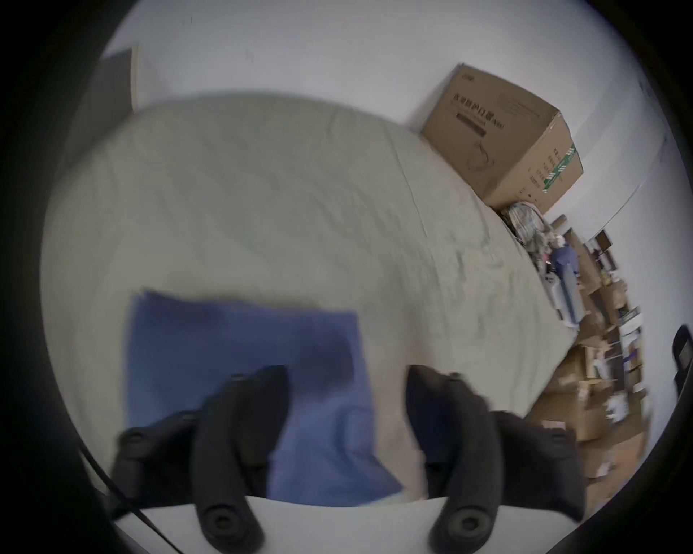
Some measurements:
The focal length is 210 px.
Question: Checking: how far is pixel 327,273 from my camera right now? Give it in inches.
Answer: It's 9.2 inches away.

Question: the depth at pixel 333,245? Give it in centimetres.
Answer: Around 25.8 centimetres.

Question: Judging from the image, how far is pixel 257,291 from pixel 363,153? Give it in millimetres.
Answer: That's roughly 423 millimetres.

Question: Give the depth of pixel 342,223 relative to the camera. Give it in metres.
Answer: 0.284 metres, roughly.

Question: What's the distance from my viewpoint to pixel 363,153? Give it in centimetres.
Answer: Somewhere near 44.2 centimetres.

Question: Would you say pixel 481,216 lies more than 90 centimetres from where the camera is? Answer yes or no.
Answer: no

